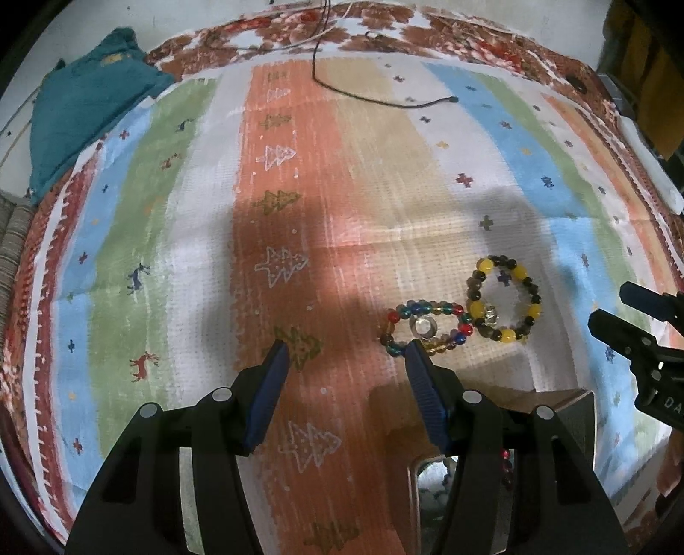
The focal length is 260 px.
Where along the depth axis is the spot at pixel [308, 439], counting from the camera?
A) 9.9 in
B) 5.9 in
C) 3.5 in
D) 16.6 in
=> B
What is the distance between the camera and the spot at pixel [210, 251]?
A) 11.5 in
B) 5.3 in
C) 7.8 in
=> C
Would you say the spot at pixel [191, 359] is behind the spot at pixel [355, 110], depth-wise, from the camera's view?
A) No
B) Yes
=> A
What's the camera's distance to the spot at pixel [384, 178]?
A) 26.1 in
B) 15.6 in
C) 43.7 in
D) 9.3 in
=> D
